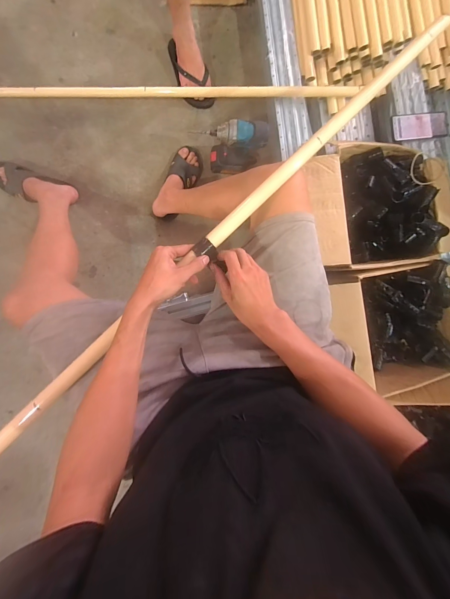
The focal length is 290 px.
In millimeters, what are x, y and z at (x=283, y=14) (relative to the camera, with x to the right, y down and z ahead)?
(169, -822, 676)

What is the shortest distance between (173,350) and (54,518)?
0.756ft

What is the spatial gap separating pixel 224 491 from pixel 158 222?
29.86 inches

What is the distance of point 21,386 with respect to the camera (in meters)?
0.946

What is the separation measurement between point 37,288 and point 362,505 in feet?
1.790

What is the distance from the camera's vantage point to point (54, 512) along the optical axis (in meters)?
0.343

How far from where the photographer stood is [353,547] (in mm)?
246

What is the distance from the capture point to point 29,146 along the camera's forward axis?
2.594 ft

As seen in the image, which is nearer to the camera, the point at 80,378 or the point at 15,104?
the point at 80,378

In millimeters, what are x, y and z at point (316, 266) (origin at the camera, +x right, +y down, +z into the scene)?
(156, -70, 507)

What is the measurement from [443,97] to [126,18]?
105.3cm

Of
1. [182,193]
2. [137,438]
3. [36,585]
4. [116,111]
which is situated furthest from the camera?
[116,111]

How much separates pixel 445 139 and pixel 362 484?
104.9 cm

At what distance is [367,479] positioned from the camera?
0.287 meters

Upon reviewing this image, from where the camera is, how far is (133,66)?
79.4 cm

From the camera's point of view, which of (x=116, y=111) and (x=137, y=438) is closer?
(x=137, y=438)

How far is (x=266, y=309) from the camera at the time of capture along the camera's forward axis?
0.458 metres

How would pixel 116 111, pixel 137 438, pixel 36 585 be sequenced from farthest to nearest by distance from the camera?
pixel 116 111, pixel 137 438, pixel 36 585

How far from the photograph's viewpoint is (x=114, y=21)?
29.63 inches

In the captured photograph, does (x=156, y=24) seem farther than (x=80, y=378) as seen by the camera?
Yes

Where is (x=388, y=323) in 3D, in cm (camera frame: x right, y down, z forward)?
(43.9, 4.2, 83.7)

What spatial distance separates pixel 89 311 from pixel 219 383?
0.266 meters

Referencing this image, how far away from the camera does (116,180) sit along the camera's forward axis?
84.9 centimetres
